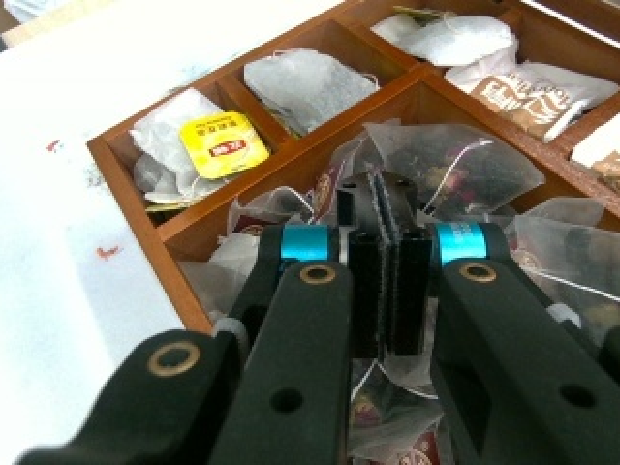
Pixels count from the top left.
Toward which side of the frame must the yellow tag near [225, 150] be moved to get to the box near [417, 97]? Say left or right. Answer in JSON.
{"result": "right"}
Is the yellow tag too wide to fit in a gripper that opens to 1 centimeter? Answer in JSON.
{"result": true}
